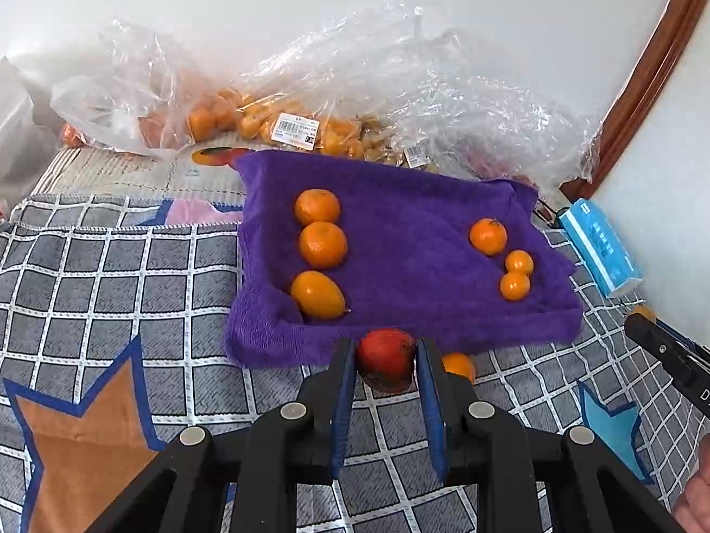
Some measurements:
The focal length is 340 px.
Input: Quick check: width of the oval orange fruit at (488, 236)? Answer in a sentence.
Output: The oval orange fruit at (488, 236) is approximately 4.4 centimetres in width.
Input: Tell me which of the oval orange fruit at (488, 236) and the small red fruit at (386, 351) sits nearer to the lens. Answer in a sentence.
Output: Comparing the oval orange fruit at (488, 236) with the small red fruit at (386, 351), the nearer to the camera is the small red fruit.
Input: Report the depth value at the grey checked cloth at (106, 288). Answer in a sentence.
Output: In this image, the depth of the grey checked cloth at (106, 288) is roughly 19.2 centimetres.
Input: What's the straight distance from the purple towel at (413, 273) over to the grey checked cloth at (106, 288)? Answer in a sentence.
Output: Between the purple towel at (413, 273) and the grey checked cloth at (106, 288), the distance is 27.4 centimetres.
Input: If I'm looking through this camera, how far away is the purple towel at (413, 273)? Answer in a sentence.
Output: The purple towel at (413, 273) appears at a camera distance of 31.8 centimetres.
